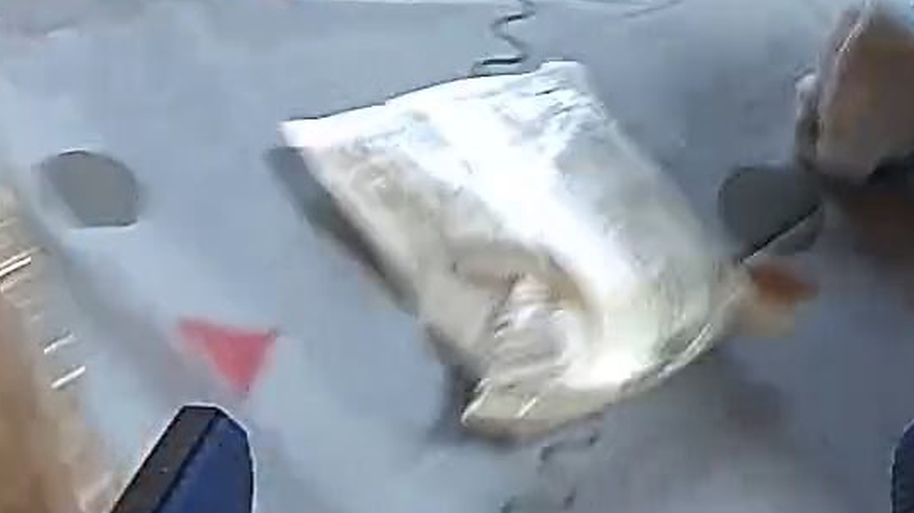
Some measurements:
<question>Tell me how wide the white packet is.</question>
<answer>About 7.4 cm across.</answer>
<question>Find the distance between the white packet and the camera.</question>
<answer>25.9 cm from the camera.</answer>
